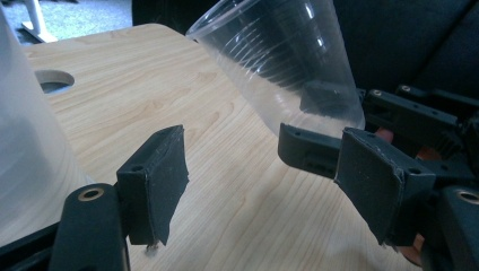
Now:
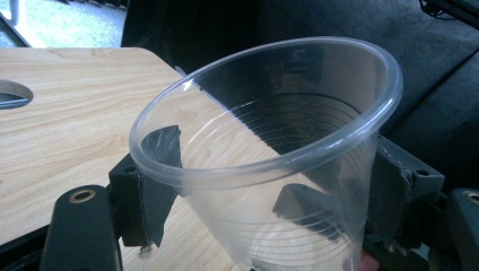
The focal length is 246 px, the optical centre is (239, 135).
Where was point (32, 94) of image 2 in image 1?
[72, 78]
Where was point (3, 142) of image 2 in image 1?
[63, 117]
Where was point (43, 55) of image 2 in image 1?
[72, 45]
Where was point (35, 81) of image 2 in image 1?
[72, 67]
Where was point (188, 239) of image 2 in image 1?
[227, 175]
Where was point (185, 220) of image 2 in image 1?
[222, 161]
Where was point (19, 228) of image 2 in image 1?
[93, 176]
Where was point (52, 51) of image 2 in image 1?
[78, 40]
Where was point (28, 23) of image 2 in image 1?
[48, 29]
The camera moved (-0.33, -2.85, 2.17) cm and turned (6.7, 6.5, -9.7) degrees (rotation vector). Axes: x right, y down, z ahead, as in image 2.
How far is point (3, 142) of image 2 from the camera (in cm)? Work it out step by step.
Same point in image 1: (63, 117)
Lens distortion: small
With the camera's turn undone = (63, 117) rotated by (-6.7, -6.5, 9.7) degrees = (23, 111)
Parallax in y = 111 - 142 = -31 px
Pixels from centre = 111 - 135 = -24 px
Depth = (focal length × move down - pixels from centre × move ahead) / parallax = (246 × (-2.85) - (-24) × 2.17) / (-31) = (-701.1 - (-52.08)) / (-31) = -649.02 / (-31) = 20.9 cm
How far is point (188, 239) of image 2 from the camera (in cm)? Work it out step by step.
Same point in image 1: (227, 175)
Lens distortion: small
With the camera's turn undone = (227, 175) rotated by (-6.7, -6.5, 9.7) degrees = (189, 201)
Parallax in y = 201 - 239 = -38 px
Pixels from centre = 201 - 135 = 66 px
Depth = (focal length × move down - pixels from centre × move ahead) / parallax = (246 × (-2.85) - 66 × 2.17) / (-38) = (-701.1 - 143.22) / (-38) = -844.32 / (-38) = 22.2 cm
